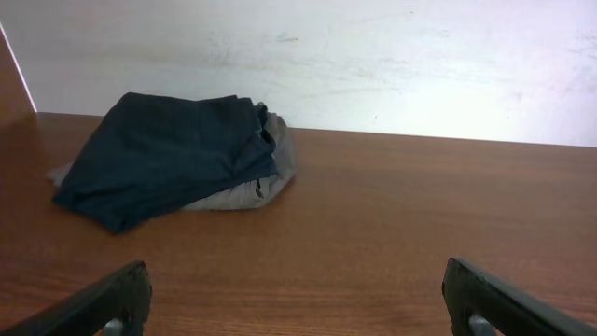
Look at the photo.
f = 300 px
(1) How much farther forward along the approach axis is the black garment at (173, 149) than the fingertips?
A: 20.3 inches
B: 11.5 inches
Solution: B
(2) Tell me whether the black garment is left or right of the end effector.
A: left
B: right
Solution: A
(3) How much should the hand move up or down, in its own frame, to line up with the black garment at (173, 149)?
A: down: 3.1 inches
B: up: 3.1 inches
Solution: A
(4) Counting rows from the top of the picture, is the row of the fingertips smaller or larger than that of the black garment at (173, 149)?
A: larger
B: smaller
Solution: A
